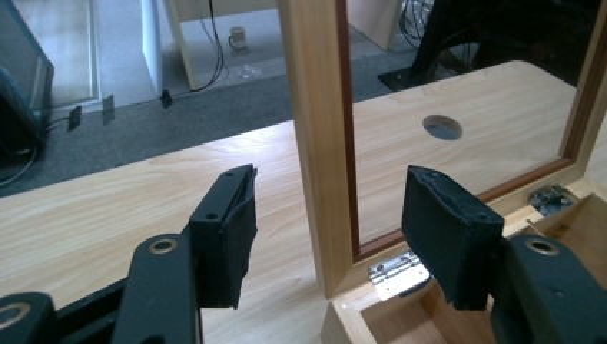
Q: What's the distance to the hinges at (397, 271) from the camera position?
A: roughly 0.18m
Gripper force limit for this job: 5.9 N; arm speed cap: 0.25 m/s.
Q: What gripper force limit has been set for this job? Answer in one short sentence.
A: The gripper force limit is set to 5.9 N.
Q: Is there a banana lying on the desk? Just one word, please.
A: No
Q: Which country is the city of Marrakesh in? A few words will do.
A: It's in Morocco.
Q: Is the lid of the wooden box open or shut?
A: It is open.
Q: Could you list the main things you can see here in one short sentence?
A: I can see a wooden box with a framed clear lid, a light wood desk, black gripper fingers, metal hinges, some cables and a mug on the floor.
